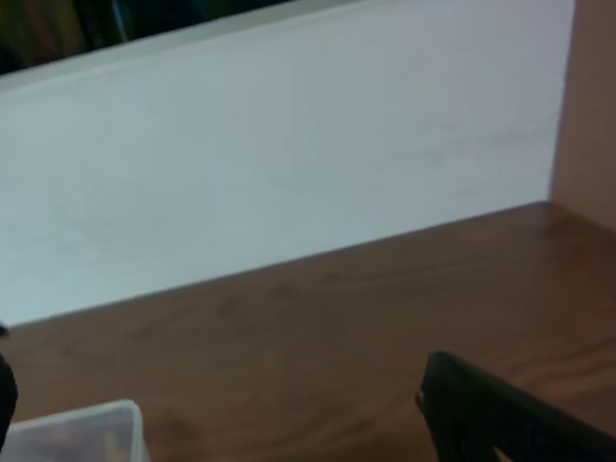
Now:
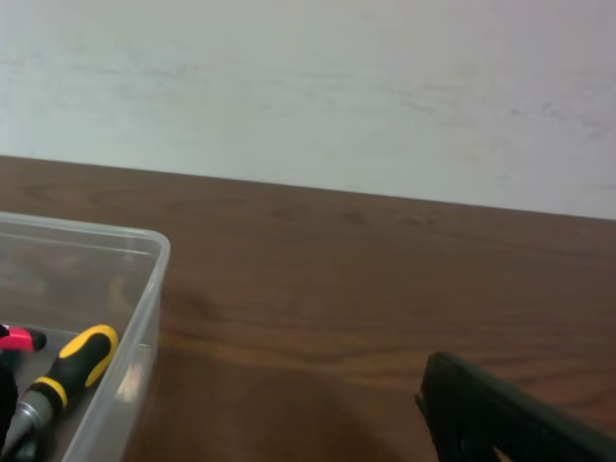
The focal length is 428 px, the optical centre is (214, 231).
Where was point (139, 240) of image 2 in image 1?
[115, 412]
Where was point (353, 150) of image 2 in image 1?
[265, 232]
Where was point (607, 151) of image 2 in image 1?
[451, 171]
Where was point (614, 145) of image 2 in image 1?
[453, 165]
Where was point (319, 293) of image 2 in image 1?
[272, 377]
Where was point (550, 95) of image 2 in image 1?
[393, 146]
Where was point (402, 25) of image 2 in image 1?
[264, 133]
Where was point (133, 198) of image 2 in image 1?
[98, 339]
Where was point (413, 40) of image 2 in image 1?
[276, 140]
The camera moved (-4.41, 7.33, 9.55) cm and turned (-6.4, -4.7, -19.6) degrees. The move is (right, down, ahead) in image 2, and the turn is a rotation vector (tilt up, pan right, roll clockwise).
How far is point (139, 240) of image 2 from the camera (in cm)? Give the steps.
In image 1: (115, 412)
Lens distortion: small
Without the rotation = (115, 412) rotated by (6.4, 4.7, 19.6) degrees = (110, 321)
Parallax in y = 321 − 240 = 81 px
Pixels from centre = 321 − 231 = 90 px
Depth = (focal length × move down − pixels from centre × move ahead) / parallax = (428 × 7.33 − 90 × 9.55) / 81 = (3137.24 − 859.5) / 81 = 2277.74 / 81 = 28.1 cm
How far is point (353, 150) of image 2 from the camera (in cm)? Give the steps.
In image 1: (265, 232)
Lens distortion: small
Without the rotation = (265, 232) rotated by (6.4, 4.7, 19.6) degrees = (305, 208)
Parallax in y = 208 − 150 = 58 px
Pixels from centre = 208 − 231 = -23 px
Depth = (focal length × move down − pixels from centre × move ahead) / parallax = (428 × 7.33 − (-23) × 9.55) / 58 = (3137.24 − (-219.65)) / 58 = 3356.89 / 58 = 57.9 cm
